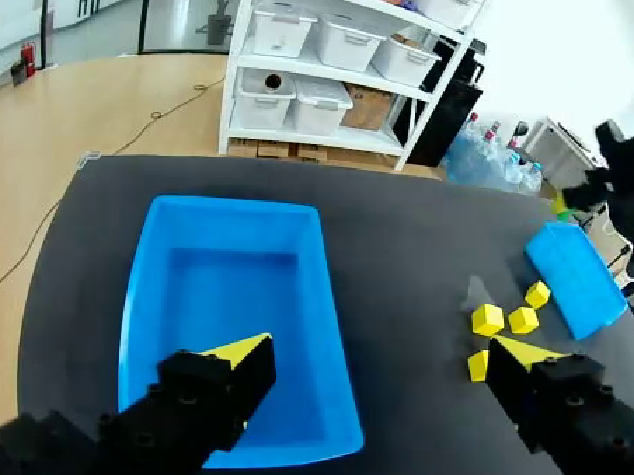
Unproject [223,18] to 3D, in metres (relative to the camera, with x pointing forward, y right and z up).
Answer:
(2.190, -1.037, 2.061)

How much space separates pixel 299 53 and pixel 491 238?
4.398ft

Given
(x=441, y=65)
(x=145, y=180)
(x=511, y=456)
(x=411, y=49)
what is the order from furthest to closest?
1. (x=441, y=65)
2. (x=411, y=49)
3. (x=145, y=180)
4. (x=511, y=456)

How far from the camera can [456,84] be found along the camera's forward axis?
4.820ft

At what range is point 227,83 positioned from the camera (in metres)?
1.28

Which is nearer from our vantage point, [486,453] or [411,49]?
[486,453]

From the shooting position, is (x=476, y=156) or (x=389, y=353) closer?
(x=389, y=353)

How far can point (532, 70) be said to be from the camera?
162.3cm

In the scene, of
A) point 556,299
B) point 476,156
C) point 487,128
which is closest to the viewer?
point 556,299

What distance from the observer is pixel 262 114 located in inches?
56.87

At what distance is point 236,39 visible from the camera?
1090mm

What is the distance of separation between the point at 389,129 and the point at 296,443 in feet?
6.44

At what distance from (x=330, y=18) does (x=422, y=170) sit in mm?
1202

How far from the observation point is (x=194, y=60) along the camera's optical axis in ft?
7.37

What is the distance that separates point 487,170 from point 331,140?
101.5cm

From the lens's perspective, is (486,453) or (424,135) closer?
(486,453)

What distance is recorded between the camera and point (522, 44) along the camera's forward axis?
4.842ft

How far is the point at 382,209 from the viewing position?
0.44 m

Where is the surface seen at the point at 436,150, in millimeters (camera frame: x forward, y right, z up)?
(1883, 822, 617)

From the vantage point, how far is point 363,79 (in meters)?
1.33

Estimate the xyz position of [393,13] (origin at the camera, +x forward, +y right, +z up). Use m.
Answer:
(1.059, 0.296, 1.055)

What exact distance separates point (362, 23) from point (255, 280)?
169.2cm

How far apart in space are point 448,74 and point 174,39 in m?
2.67
